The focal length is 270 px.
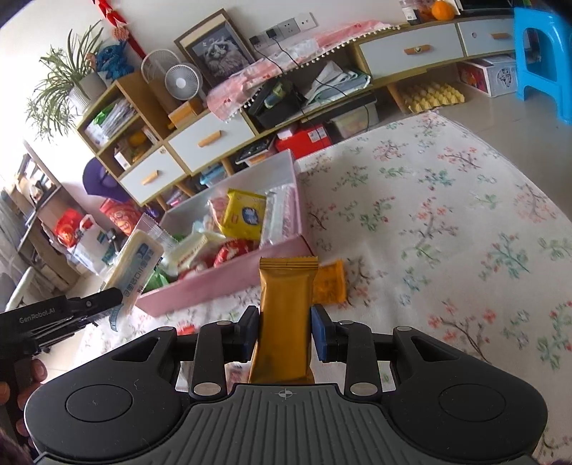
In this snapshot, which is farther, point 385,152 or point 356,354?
point 385,152

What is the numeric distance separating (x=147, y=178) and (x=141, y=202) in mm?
173

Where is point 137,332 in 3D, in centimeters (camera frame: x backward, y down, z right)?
(-32.4, 12.1, -21.4)

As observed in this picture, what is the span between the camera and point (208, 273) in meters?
0.262

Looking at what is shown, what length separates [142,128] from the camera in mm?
1101

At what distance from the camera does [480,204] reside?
0.663 feet

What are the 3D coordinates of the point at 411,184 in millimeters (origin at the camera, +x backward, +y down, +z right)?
(-268, -70, 138)

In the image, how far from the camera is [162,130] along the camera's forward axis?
1024 millimetres

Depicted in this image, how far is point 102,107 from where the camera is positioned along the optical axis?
89.2cm

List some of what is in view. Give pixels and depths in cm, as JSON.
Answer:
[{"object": "small square orange packet", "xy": [330, 282], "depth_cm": 22.5}, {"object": "yellow square packet", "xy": [244, 213], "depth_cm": 31.6}, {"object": "pink box", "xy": [221, 282], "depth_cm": 27.1}]

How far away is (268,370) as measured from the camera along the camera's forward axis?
104 millimetres

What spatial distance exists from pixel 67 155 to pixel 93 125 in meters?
0.611

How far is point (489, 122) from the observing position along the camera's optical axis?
0.699m

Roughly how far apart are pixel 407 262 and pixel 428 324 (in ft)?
0.199

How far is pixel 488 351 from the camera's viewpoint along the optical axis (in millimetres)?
129

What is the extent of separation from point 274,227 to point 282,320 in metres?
0.169

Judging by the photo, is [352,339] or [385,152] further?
[385,152]

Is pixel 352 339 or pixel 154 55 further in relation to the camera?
pixel 154 55
